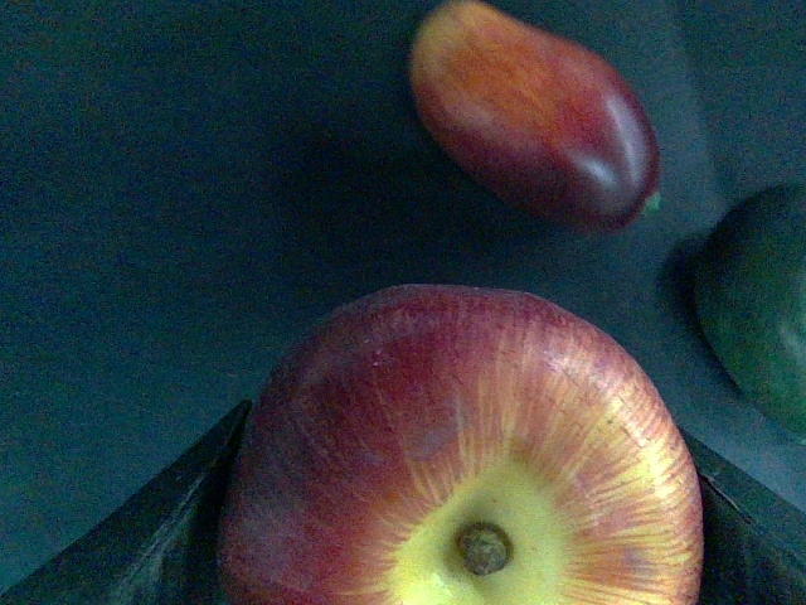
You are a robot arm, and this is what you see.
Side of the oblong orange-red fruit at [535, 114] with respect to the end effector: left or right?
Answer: I'd say right.
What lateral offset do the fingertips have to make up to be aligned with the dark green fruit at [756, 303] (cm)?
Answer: 11.7 cm to the right to line up with the dark green fruit at [756, 303].
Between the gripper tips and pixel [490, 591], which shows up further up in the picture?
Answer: The gripper tips are further up in the picture.
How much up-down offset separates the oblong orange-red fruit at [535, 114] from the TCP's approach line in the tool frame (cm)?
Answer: Shift 4.1 cm up to line up.
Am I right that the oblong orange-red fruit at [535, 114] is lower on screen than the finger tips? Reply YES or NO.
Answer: NO.
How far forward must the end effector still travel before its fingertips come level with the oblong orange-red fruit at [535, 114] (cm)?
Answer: Around 11.2 cm forward.
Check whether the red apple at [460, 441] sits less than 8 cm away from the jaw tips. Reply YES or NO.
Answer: YES.
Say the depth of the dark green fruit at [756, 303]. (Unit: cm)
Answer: It's 17.6 cm away.
